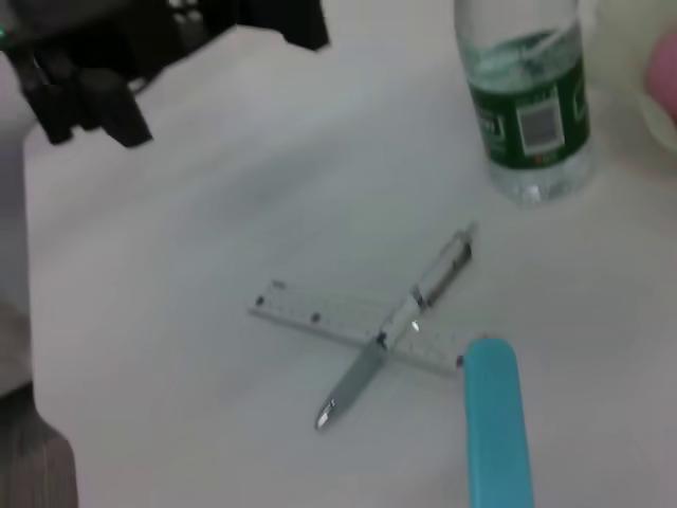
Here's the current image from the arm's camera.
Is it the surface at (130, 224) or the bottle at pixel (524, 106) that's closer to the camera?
The bottle at pixel (524, 106) is closer to the camera.
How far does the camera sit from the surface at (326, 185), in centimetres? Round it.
Somewhere near 46 centimetres.
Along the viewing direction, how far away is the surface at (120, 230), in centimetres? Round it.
The camera is 51 centimetres from the surface at (120, 230).
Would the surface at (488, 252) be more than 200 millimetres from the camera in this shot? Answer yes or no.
yes
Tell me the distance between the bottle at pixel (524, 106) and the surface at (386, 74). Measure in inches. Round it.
Just about 8 inches.
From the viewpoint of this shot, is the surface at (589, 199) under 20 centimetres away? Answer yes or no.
no
